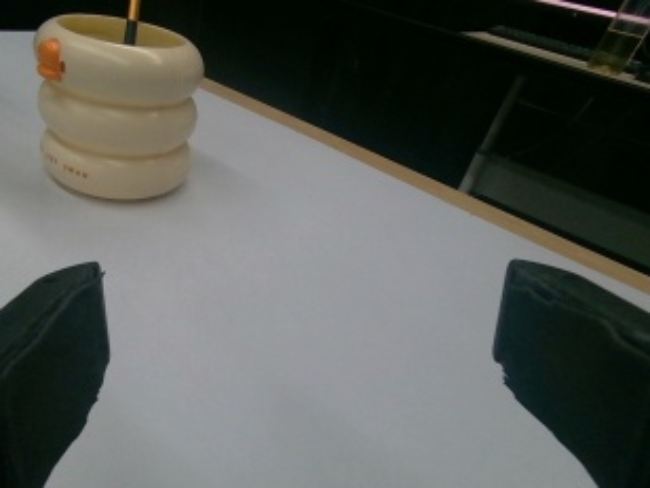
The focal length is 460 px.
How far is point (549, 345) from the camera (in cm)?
7.8
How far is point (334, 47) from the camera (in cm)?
156.8
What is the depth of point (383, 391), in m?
0.223
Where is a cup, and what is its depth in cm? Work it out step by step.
Position in the image: (117, 106)
Opposite edges: (38, 97), (197, 120)
Size in pixels = sqrt((197 - 38)^2 + (120 - 97)^2) = 161 px
True size: about 9.9 cm
Distance from the camera = focal length * true size / size in pixels = 460 * 9.9 / 161 = 28.3 cm
